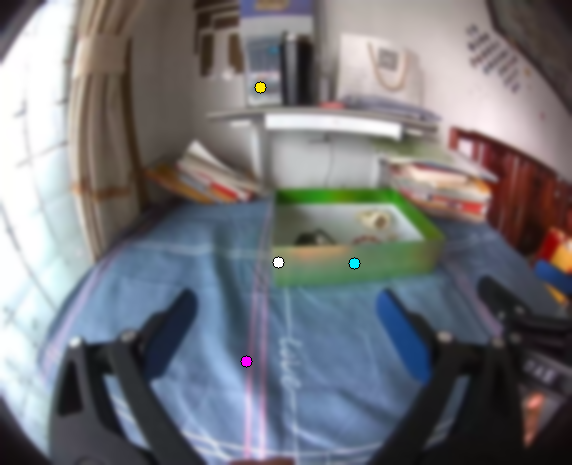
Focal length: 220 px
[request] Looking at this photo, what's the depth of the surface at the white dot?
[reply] roughly 29.1 cm
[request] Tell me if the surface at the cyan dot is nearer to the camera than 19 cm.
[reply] no
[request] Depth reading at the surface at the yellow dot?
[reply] roughly 41.7 cm
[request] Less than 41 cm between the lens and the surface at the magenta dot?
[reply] yes
